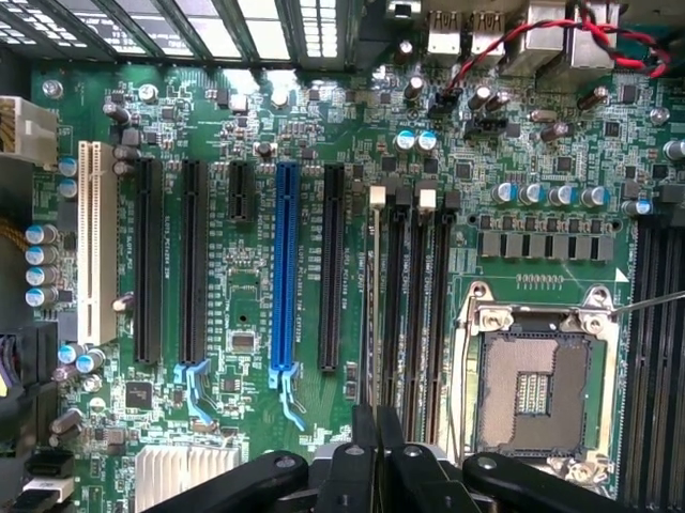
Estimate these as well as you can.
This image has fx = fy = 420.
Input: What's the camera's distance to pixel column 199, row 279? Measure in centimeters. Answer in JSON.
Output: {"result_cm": 19.0}
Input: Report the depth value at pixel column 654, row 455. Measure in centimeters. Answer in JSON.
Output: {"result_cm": 19.8}
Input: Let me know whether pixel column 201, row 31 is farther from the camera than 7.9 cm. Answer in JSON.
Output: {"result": true}
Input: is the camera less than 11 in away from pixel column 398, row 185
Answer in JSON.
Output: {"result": true}
